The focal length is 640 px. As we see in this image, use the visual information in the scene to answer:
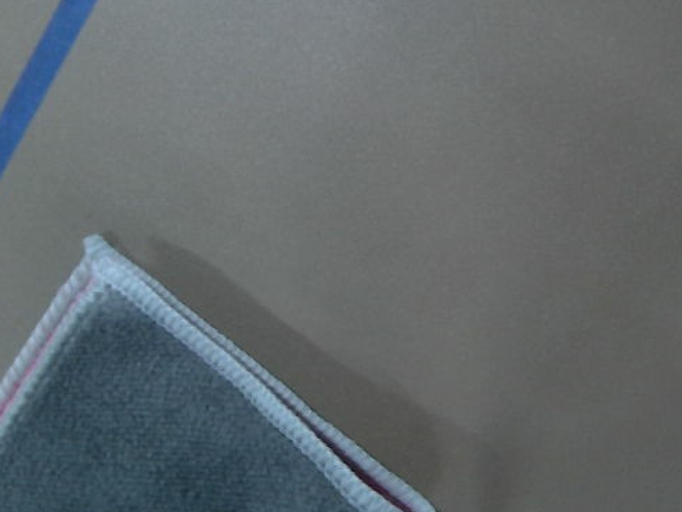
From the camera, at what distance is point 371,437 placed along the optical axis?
17.1cm

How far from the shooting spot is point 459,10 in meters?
0.16

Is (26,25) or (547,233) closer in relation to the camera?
(547,233)

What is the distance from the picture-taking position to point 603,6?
0.500 feet

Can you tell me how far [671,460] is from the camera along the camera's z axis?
15.5 cm

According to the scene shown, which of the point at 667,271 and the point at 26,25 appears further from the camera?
the point at 26,25

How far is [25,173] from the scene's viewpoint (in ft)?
0.63

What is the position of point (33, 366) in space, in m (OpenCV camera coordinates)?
(-0.090, 0.032, 0.188)

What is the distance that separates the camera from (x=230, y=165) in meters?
0.18

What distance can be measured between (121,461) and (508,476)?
106 mm

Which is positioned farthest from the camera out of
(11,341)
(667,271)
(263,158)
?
(11,341)

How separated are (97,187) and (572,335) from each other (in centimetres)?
13.7

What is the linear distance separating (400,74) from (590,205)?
5.8cm

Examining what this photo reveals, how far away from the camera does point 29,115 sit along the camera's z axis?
190 millimetres

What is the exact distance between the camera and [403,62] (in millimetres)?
164

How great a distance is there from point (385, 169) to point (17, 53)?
11.7 cm

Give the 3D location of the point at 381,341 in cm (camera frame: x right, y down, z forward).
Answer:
(1.1, 2.2, 16.9)

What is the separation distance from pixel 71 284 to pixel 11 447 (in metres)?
0.05

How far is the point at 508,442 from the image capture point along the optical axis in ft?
0.54

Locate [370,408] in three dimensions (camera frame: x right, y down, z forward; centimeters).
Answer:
(0.8, 4.1, 17.1)

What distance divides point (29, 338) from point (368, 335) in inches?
4.01

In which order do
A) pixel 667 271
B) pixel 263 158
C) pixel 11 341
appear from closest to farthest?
pixel 667 271 < pixel 263 158 < pixel 11 341
